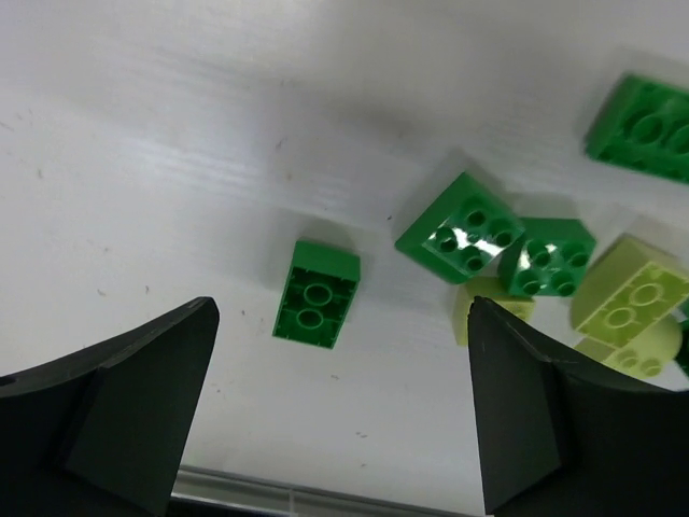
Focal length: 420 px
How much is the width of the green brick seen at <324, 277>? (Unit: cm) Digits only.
3.1
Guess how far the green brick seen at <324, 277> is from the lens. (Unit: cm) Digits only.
19.4
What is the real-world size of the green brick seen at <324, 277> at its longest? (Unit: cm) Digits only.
5.0
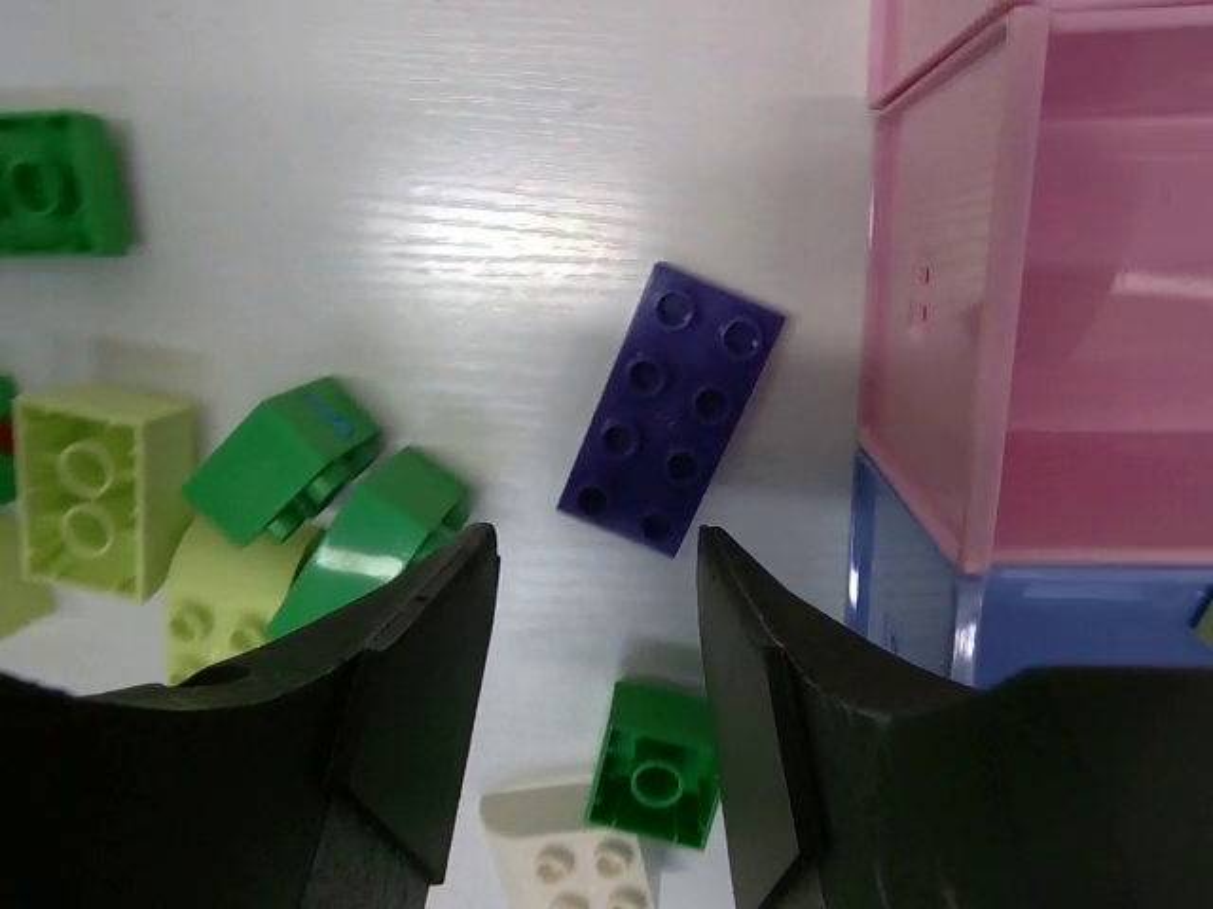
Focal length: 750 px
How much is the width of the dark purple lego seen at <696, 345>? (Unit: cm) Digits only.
3.1
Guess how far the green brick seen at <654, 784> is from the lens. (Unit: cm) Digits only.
18.5
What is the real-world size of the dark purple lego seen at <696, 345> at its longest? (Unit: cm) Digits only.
6.1
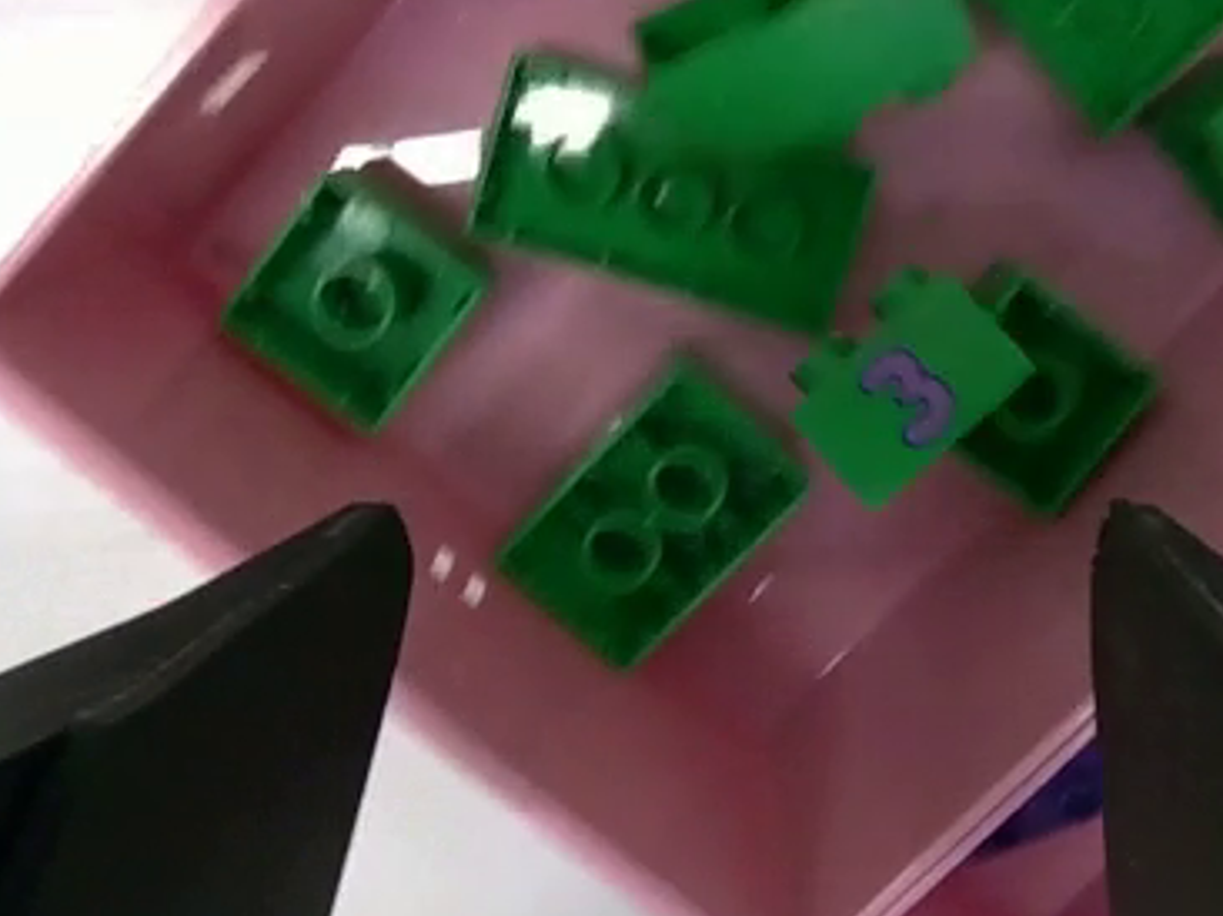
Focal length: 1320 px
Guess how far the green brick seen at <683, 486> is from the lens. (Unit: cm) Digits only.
22.4
